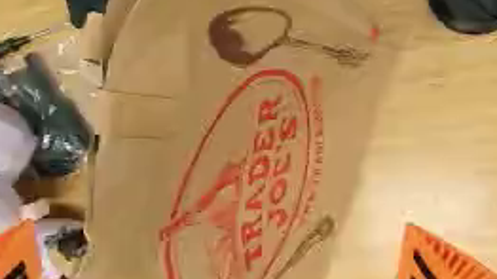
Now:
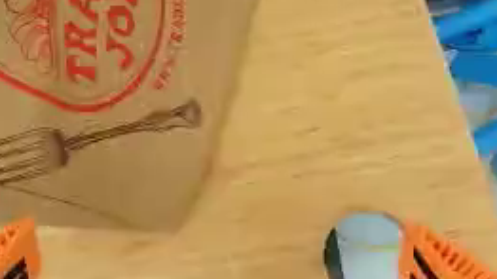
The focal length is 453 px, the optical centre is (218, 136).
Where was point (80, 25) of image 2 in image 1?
[251, 220]
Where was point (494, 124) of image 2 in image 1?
out of view
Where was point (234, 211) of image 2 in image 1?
out of view
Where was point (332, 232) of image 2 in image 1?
out of view
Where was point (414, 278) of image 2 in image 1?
on the gripper
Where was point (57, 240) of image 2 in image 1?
out of view
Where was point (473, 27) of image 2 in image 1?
out of view
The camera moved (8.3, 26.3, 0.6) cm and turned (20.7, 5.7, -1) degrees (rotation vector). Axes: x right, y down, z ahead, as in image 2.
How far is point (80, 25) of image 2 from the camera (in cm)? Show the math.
In image 1: (251, 220)
Lens distortion: small
Corrected for the turn = (251, 220) rotated by (-20.7, -5.7, 1) degrees = (204, 410)
Parallax in y = 410 - 25 = 385 px
Pixels from centre = 410 - 136 = 274 px
Depth = (focal length * move down - pixels from centre * move ahead) / parallax = (453 * 26.3 - 274 * 0.6) / 385 = (11913.9 - 164.4) / 385 = 11749.5 / 385 = 30.5 cm
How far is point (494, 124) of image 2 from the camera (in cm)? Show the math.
In image 1: out of view, so can't triangulate
Depth by eye: about 103.5 cm
